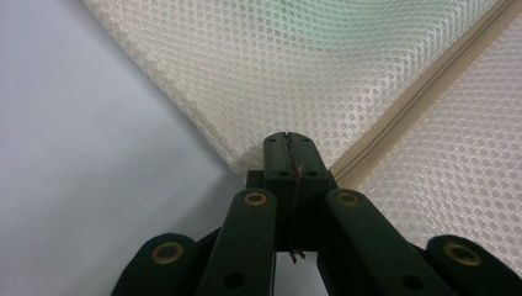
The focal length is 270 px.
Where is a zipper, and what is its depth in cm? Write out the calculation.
Position in the image: (417, 98)
Edge pixels: (417, 80), (437, 99)
Size in pixels = sqrt((437 - 417)**2 + (99 - 80)**2) = 28 px
True size ~ 1.3 cm
Depth = focal length * true size / size in pixels = 270 * 1.3 / 28 = 12.5 cm
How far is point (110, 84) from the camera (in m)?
0.12
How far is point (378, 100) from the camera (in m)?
0.11
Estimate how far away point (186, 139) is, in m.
0.12
